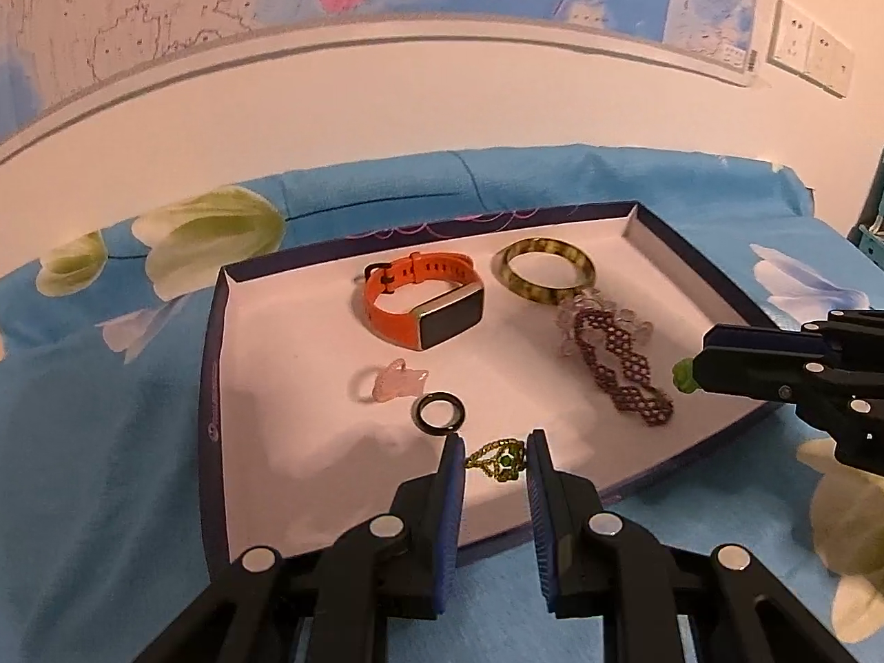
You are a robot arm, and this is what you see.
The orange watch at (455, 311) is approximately 2.4 in in width.
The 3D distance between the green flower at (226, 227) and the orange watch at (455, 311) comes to 7.6 in.
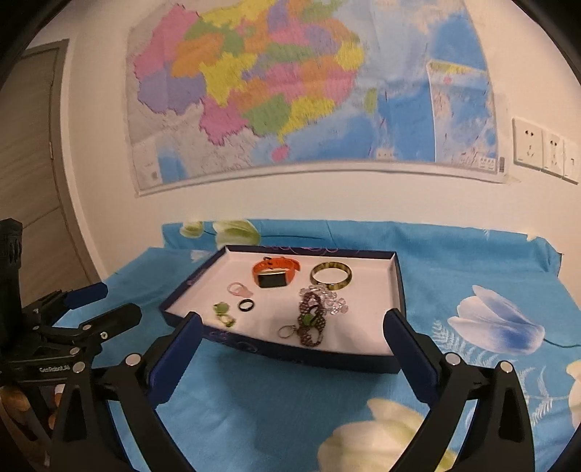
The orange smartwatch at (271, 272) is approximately 2.4 in in width.
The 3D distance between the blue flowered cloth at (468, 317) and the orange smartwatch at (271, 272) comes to 10.9 in.
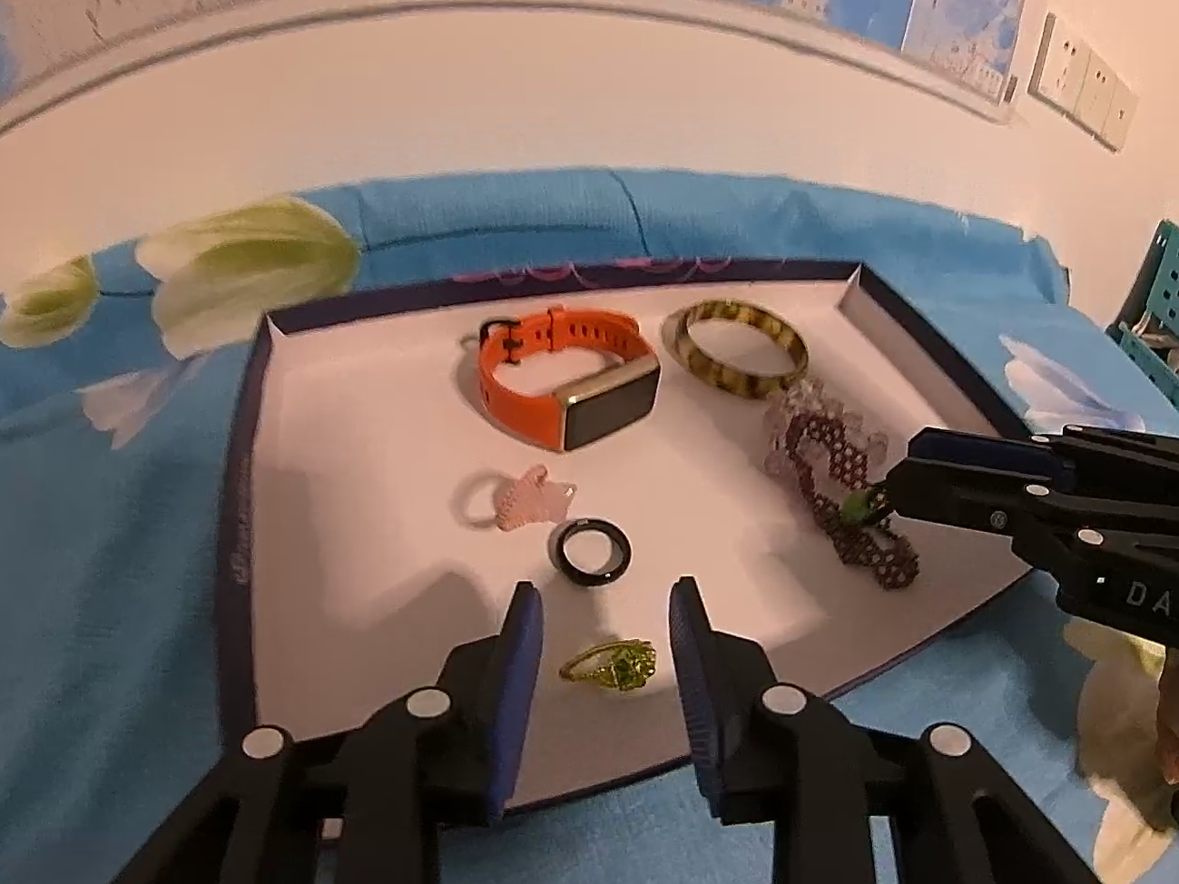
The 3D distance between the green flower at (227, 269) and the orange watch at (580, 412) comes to 8.0 in.
